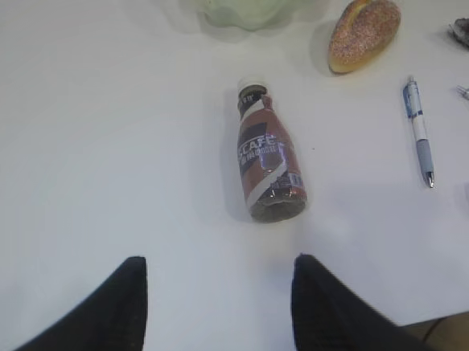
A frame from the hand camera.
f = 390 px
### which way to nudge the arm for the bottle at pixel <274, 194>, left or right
right

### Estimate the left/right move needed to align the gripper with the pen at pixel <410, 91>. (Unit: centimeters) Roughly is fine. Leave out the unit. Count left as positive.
-22

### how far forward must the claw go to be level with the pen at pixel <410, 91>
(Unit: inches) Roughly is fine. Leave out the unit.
14

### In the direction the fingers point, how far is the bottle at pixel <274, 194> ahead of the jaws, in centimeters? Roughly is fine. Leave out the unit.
22

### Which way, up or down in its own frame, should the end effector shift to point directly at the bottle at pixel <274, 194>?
down

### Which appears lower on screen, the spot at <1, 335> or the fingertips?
the spot at <1, 335>

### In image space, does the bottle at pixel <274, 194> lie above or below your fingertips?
above

